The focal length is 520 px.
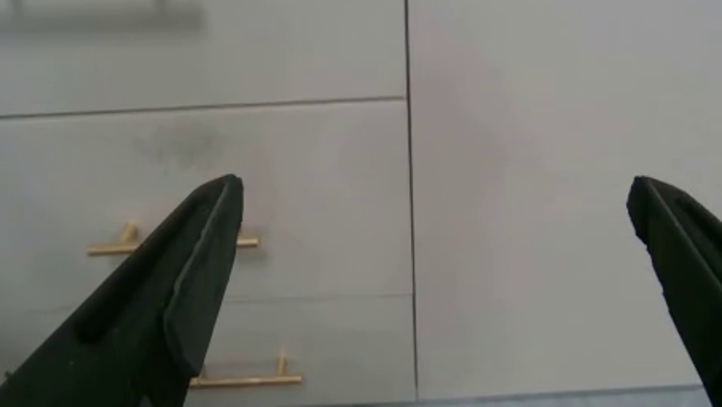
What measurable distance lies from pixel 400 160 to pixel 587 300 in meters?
0.274

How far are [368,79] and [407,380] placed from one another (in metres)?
0.408

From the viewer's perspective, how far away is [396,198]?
1.383ft

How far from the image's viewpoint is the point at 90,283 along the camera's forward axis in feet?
1.667

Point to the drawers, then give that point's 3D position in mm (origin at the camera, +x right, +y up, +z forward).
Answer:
(166, 59), at (-125, 93, 344)

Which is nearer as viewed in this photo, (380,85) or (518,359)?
(380,85)

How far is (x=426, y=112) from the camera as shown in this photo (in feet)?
1.199

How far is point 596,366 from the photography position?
61.4 centimetres

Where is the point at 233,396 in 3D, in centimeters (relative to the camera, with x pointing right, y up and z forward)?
(-15.8, -24.1, 65.8)

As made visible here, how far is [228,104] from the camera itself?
1.200 feet

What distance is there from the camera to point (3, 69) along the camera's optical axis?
0.354 meters

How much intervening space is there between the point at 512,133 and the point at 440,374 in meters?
0.351

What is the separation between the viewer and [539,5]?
308 millimetres

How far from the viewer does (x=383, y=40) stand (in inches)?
12.98

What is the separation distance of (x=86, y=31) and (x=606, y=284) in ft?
1.594

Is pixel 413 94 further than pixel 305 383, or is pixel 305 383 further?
pixel 305 383

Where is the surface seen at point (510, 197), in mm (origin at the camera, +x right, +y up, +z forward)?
(124, 5, 419)
